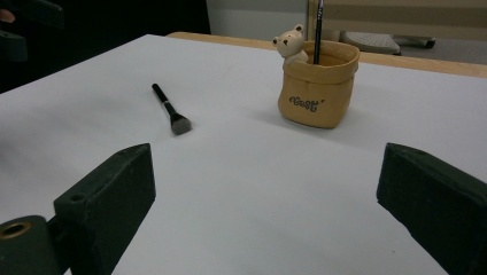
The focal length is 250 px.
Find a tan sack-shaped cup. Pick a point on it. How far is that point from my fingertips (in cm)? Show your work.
Where the fingertips would meet: pixel (262, 151), depth ≈ 11.2 cm
Tan sack-shaped cup: pixel (318, 93), depth ≈ 25.6 cm
Forward = object depth - fingertip depth = 25.6 - 11.2 = 14.4 cm
Right of the fingertips ≈ 6.9 cm
Down from the fingertips ≈ -5.2 cm
Distance = sqrt(forward^2 + right^2 + down^2) = sqrt(14.4^2 + 6.9^2 + (-5.2)^2) = 16.8 cm
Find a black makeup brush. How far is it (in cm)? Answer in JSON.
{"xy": [171, 109], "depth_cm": 33.4}
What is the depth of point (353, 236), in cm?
18.5
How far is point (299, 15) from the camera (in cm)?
143.3
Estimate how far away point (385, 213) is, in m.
0.20
